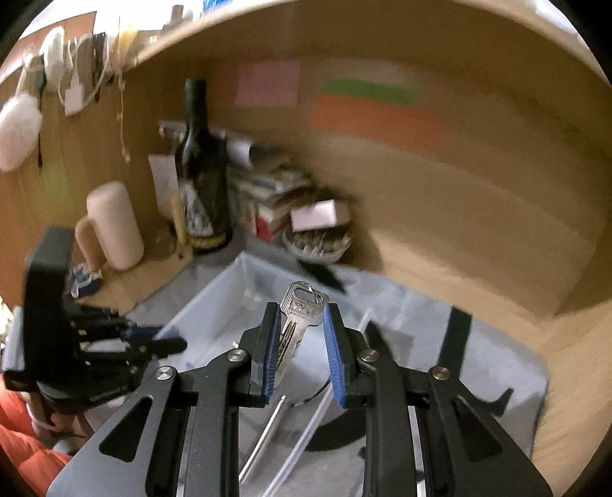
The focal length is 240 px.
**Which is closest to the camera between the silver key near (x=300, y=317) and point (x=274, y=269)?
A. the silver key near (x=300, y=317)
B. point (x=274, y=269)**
A. the silver key near (x=300, y=317)

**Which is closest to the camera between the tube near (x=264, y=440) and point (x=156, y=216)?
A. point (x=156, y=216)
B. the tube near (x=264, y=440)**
B. the tube near (x=264, y=440)

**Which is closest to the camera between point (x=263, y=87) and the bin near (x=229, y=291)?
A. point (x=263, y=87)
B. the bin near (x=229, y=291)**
B. the bin near (x=229, y=291)

